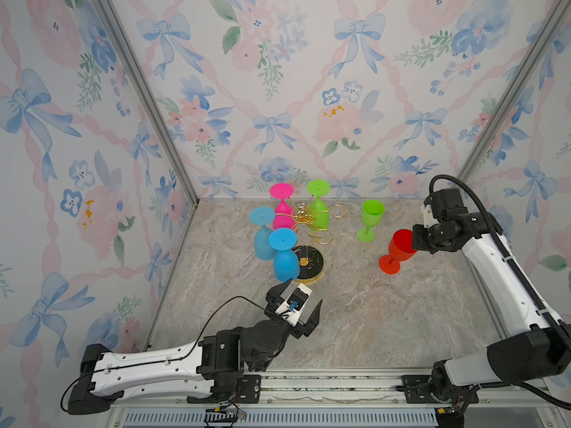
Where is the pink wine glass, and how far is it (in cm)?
(284, 217), 77.2 cm
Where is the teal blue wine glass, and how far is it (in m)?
(263, 216), 0.773 m
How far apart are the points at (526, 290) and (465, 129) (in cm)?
76.5
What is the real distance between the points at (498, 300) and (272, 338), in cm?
41.0
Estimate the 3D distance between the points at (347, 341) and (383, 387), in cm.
15.8
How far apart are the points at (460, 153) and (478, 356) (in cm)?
82.4
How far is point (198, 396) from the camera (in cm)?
62.6
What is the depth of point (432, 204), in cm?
63.9
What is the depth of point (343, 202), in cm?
123.4
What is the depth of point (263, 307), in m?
0.915
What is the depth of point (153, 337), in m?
0.865
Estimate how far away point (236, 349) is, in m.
0.526
